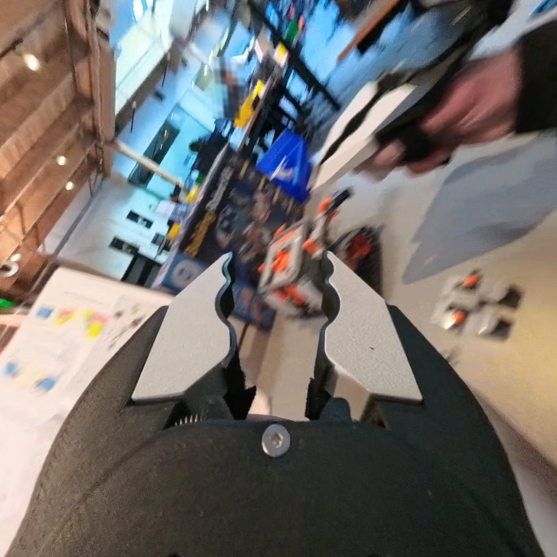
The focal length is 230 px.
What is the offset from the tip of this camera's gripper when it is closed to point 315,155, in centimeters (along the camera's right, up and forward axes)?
(10.6, 33.9, 52.2)

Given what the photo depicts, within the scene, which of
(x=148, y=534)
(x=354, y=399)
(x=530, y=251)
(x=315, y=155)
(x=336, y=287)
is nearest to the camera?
(x=148, y=534)

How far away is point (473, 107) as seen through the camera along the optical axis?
18.2 cm

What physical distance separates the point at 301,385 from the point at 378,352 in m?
0.307

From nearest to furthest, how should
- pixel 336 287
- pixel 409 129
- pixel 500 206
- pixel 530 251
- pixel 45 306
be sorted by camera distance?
pixel 336 287, pixel 409 129, pixel 530 251, pixel 500 206, pixel 45 306

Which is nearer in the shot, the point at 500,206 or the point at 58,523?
the point at 58,523

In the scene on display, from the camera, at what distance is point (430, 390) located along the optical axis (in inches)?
2.46

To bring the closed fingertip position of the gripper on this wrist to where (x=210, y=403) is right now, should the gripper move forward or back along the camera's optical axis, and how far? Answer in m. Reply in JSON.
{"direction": "back", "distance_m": 0.092}

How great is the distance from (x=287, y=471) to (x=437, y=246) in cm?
30.5

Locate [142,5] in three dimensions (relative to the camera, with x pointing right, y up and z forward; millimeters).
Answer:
(-2872, 5759, 4938)

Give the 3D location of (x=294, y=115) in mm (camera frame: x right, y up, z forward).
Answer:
(229, 2279, 3258)

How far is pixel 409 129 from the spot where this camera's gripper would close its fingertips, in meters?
0.150

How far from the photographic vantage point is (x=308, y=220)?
1.006 feet

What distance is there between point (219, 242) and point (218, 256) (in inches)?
1.05

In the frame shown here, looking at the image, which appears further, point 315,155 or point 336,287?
point 315,155

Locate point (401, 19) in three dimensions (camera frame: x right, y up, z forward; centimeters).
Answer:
(111.1, 233.1, 210.3)

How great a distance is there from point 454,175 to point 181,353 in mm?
372

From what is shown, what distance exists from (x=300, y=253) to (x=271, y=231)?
0.769 feet

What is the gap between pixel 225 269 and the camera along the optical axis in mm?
115

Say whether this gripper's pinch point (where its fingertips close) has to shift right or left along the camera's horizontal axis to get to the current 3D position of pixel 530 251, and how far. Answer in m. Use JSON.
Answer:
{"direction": "right", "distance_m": 0.223}

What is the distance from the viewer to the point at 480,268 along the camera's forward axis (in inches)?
9.09

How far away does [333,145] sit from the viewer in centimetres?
21.7

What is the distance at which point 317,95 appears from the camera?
3268mm

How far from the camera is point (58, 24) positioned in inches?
135.11

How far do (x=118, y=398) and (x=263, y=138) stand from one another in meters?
3.293

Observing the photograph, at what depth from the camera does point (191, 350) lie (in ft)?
0.241
